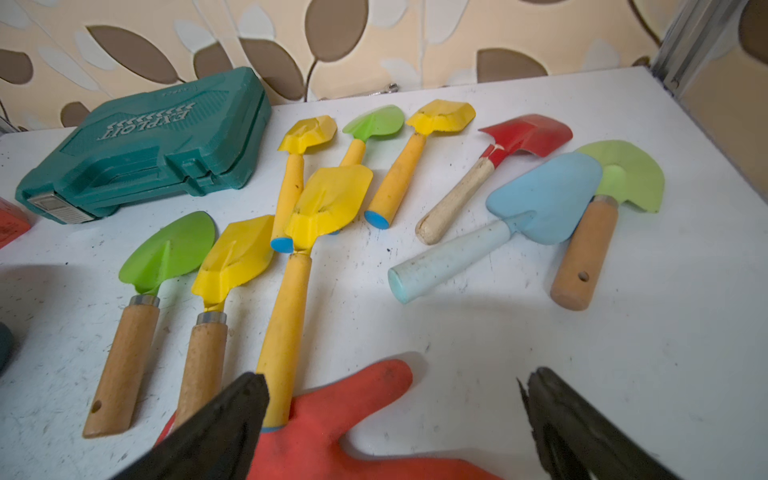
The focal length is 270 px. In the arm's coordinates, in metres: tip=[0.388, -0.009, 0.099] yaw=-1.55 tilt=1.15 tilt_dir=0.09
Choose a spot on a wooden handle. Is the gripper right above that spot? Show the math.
Wooden handle: pixel (572, 292)
Going straight down, the gripper lands at: (412, 420)
Offset right in the picture ≈ 0.106 m
Offset up in the picture ≈ 0.062 m
Picture right, in the arm's axes = (cos(yaw), sin(yaw)) = (cos(-1.55), sin(-1.55)) = (0.021, -1.000)
Picture up, in the arm's axes = (-sin(yaw), cos(yaw)) = (1.000, 0.021)
Move = offset right × picture right + offset up × picture up = 0.106 × (0.021, -1.000) + 0.062 × (1.000, 0.021) = (0.064, -0.105) m
Target = tip + move = (0.388, -0.009) + (0.064, -0.105) = (0.452, -0.114) m
Length of the move = √(0.064² + (-0.105)²) = 0.123 m
Lined up (within 0.02 m)? 0.123 ≥ 0.02, so no
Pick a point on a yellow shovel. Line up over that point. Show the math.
Yellow shovel: pixel (444, 115)
Going straight down, the gripper lands at: (412, 420)
Offset right in the picture ≈ 0.048 m
Offset up in the picture ≈ 0.251 m
Picture right, in the arm's axes = (cos(yaw), sin(yaw)) = (cos(-1.55), sin(-1.55)) = (0.021, -1.000)
Picture up, in the arm's axes = (-sin(yaw), cos(yaw)) = (1.000, 0.021)
Move = offset right × picture right + offset up × picture up = 0.048 × (0.021, -1.000) + 0.251 × (1.000, 0.021) = (0.252, -0.043) m
Target = tip + move = (0.388, -0.009) + (0.252, -0.043) = (0.640, -0.052) m
Length of the move = √(0.252² + (-0.043)²) = 0.256 m
Lined up already (within 0.02 m)? 0.256 ≥ 0.02, so no
